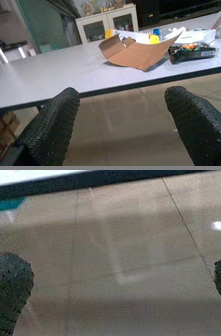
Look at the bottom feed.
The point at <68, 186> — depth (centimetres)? Estimated at 29.4 centimetres.
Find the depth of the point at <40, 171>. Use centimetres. Roughly 30.0 centimetres.
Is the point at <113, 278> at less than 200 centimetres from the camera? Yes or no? Yes.
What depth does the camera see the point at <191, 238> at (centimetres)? Its depth is about 118.2 centimetres.
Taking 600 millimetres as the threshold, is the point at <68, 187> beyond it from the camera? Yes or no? No.
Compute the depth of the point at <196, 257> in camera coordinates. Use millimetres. Somewhere near 1091 millimetres.
